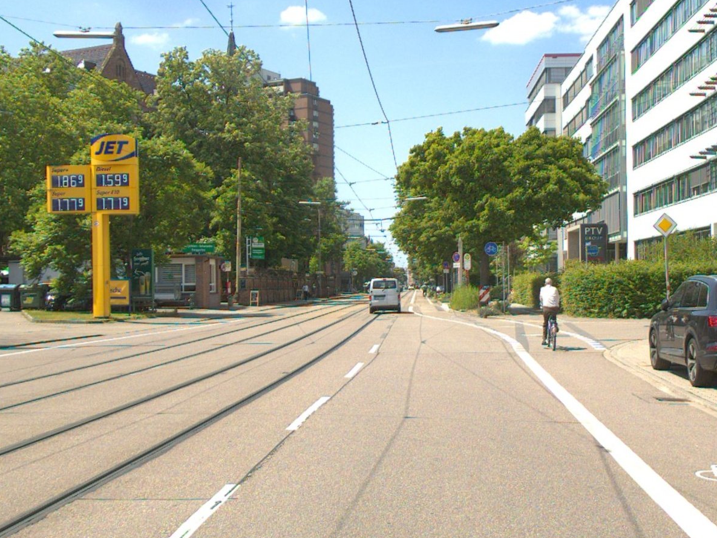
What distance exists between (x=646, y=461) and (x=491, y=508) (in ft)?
8.35

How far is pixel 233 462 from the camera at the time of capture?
8587 mm

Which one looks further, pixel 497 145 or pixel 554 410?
pixel 497 145

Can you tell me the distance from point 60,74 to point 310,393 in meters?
65.6

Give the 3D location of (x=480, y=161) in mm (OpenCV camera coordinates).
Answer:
(5804, -4894, 46500)

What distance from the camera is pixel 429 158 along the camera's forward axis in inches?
1939

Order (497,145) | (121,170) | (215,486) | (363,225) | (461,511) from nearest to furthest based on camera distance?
(461,511), (215,486), (121,170), (497,145), (363,225)

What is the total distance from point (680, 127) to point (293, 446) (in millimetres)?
49959

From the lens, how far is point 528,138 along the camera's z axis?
47866 mm

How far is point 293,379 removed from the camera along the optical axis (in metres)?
16.0

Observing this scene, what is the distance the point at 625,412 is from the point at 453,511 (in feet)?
19.8

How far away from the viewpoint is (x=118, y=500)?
7.09 m

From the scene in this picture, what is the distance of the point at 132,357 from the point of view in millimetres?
22213

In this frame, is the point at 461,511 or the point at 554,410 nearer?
the point at 461,511

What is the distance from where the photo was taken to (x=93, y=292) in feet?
156

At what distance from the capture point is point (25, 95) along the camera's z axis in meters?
65.4

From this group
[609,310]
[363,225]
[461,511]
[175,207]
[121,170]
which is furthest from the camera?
[363,225]

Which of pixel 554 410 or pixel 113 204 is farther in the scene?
pixel 113 204

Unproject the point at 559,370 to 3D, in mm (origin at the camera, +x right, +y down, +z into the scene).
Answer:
(3754, 1795, 18012)

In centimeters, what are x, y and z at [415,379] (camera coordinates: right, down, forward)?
(95, 173, 1610)

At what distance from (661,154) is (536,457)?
52.9 m

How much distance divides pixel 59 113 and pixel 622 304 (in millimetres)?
47661

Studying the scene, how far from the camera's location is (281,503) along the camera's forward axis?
274 inches
